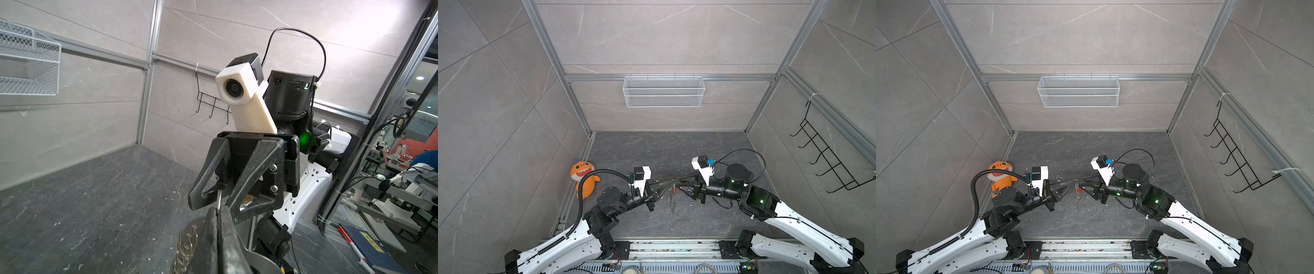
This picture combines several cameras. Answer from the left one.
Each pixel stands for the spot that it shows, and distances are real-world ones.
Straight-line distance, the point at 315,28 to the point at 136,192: 0.89m.
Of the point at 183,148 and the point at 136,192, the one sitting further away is the point at 183,148.
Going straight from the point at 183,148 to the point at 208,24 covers 0.60m.
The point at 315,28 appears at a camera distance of 0.59m.
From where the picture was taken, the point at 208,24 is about 0.71m away.
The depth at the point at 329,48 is 0.58m.
